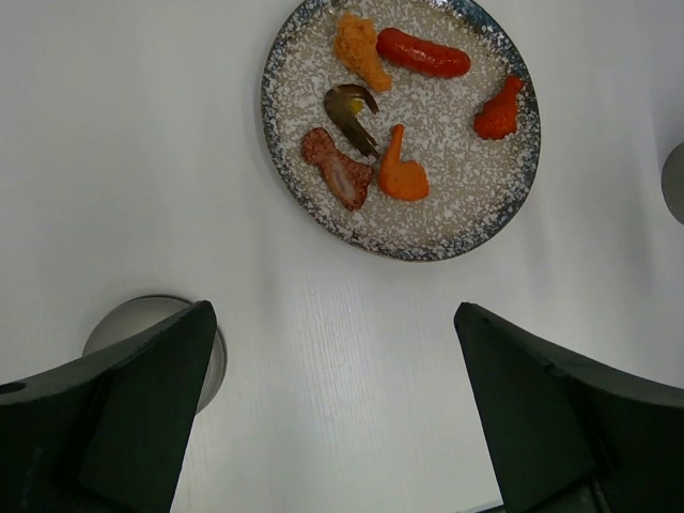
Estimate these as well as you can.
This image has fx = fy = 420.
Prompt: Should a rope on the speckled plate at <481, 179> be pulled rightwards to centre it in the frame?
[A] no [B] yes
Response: A

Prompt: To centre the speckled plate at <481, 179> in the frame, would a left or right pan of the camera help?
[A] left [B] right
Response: B

